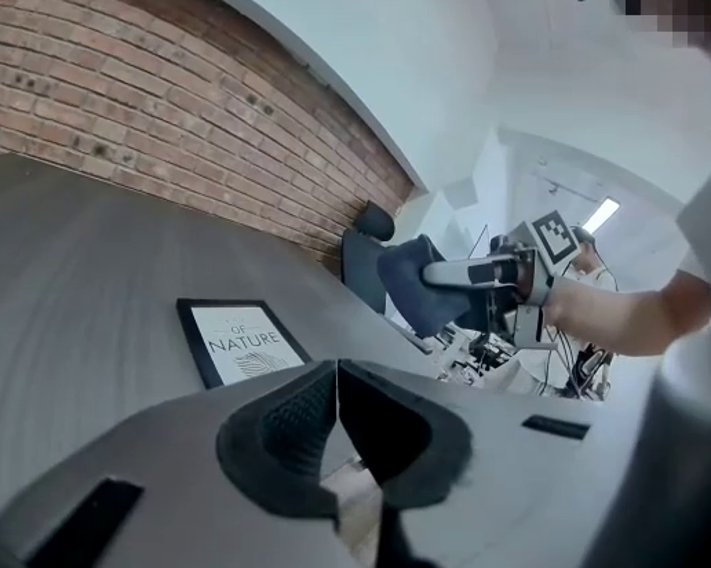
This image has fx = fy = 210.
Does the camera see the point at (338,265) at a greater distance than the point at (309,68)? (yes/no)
Yes.
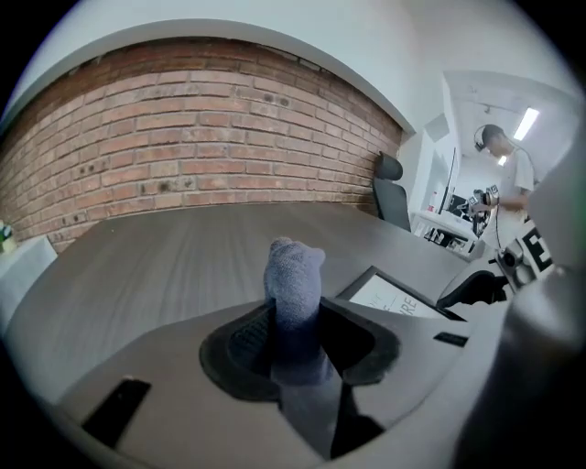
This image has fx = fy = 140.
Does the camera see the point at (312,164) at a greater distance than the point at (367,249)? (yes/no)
Yes.
